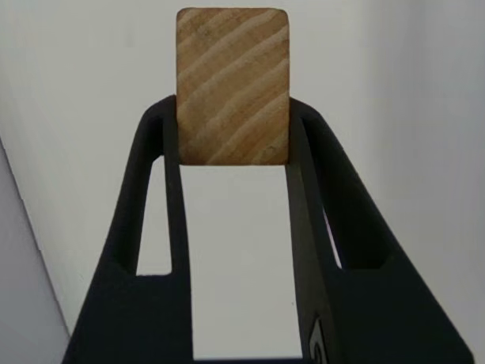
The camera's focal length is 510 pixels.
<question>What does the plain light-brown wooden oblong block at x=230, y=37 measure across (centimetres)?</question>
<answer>around 2.5 cm</answer>
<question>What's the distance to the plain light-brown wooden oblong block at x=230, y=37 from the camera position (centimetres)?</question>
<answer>around 11.2 cm</answer>
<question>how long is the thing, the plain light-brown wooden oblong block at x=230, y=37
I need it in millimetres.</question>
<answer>around 35 mm</answer>
